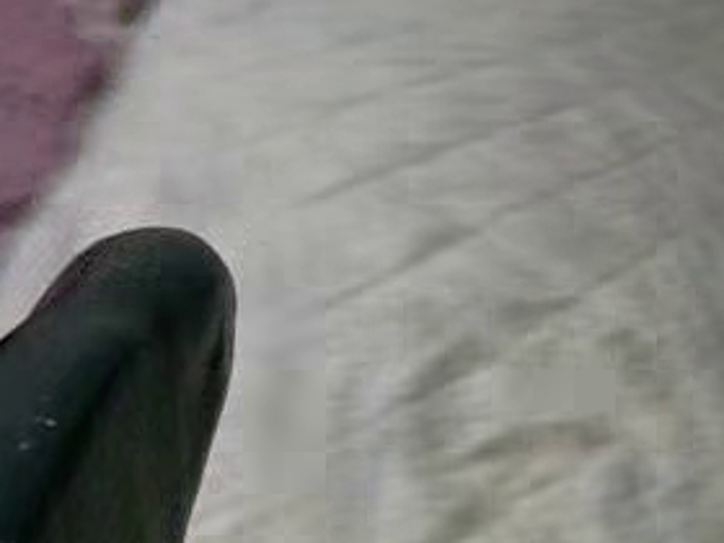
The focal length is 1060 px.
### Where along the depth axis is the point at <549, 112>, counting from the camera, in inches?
36.5 inches

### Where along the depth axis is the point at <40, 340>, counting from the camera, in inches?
3.1 inches

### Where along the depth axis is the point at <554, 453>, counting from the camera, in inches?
23.8 inches

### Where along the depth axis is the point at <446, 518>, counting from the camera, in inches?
22.1 inches

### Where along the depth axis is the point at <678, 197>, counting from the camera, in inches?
33.1 inches

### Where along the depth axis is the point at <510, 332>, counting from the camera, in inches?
27.1 inches

